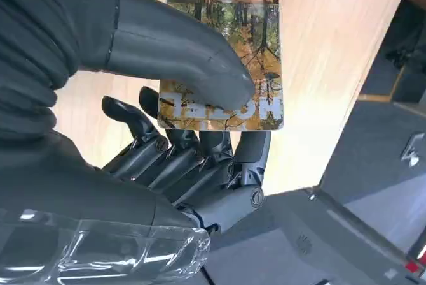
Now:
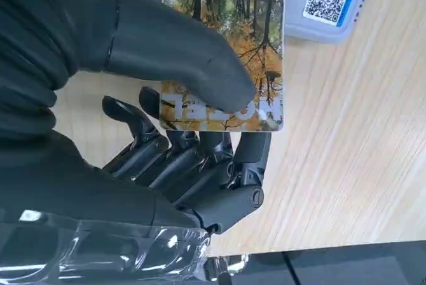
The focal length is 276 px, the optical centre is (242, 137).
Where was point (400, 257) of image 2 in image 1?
[283, 223]
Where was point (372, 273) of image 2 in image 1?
[268, 243]
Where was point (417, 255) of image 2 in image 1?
[293, 218]
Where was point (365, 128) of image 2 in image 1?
hidden
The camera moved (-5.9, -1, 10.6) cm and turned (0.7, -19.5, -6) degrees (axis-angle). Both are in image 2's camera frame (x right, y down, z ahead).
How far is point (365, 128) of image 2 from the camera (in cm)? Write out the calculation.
Match in image 1: hidden, so can't triangulate
Depth ≈ 22.5 cm
